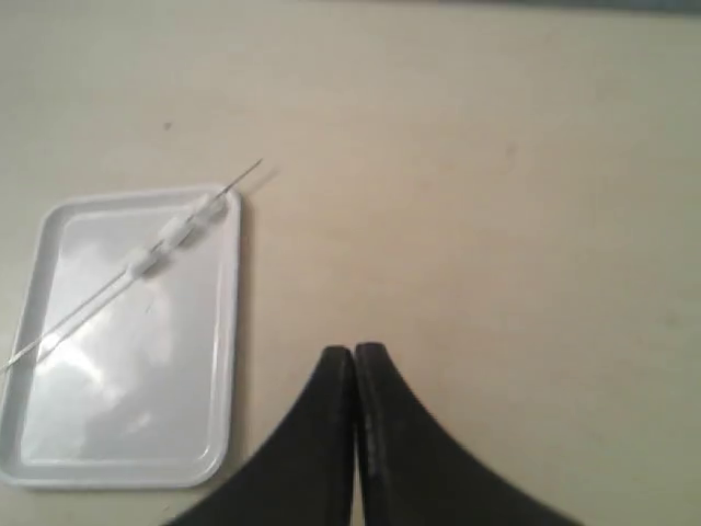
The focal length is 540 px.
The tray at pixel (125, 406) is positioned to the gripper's left.
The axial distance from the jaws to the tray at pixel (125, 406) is 25.9 cm.
